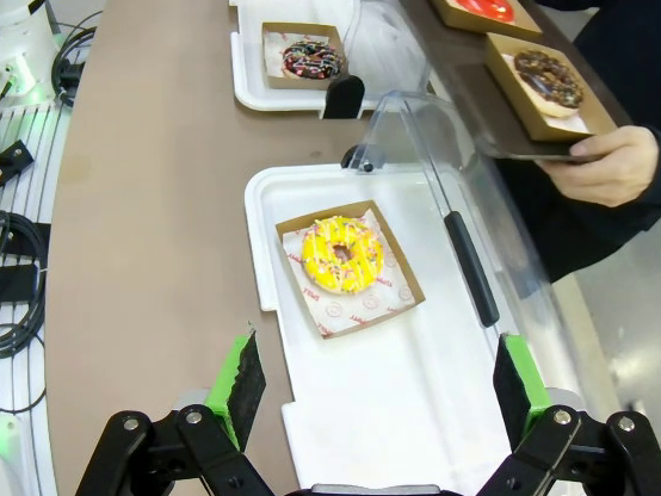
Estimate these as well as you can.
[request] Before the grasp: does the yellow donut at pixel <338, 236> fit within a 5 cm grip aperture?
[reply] No
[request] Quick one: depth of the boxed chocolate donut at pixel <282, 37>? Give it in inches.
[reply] About 26.5 in
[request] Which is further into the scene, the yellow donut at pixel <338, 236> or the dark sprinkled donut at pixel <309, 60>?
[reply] The dark sprinkled donut
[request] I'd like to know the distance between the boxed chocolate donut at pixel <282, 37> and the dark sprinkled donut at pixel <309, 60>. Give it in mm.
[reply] About 100 mm
